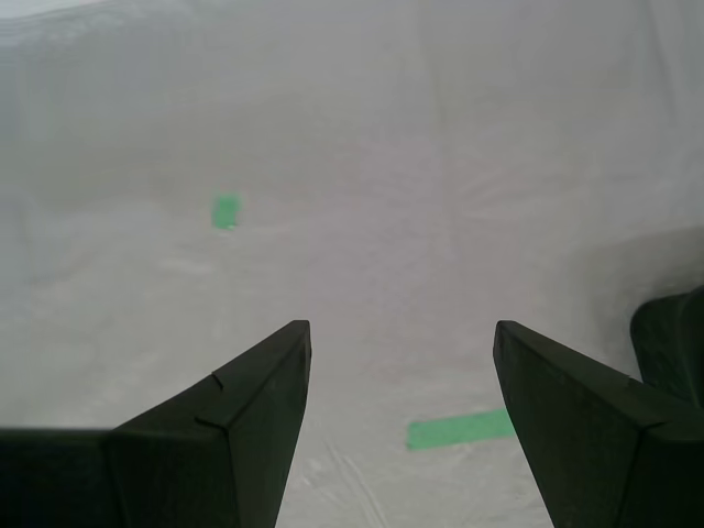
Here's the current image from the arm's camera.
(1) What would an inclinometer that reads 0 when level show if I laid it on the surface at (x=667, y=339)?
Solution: ~83 deg
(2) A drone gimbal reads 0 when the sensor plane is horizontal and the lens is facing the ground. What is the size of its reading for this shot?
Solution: ~8 deg
